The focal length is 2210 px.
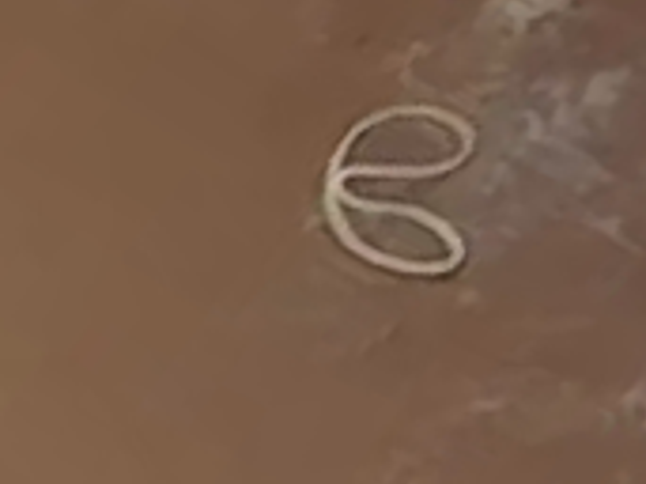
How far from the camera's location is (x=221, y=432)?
608 millimetres

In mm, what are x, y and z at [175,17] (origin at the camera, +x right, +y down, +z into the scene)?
(-49, -75, 740)

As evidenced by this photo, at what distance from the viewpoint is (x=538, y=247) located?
654 millimetres

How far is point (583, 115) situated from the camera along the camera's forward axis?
69.2 centimetres

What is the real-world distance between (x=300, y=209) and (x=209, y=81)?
74 mm

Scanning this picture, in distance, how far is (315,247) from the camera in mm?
653

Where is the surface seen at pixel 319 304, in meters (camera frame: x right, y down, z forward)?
(-0.001, 0.018, 0.637)

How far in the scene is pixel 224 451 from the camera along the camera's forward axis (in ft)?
1.986

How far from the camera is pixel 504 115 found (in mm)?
689

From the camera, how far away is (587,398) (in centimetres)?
61.8

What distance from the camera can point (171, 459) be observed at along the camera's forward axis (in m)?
0.605

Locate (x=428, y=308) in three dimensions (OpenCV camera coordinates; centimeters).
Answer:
(3.0, 1.9, 63.5)

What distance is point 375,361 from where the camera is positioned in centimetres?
61.5
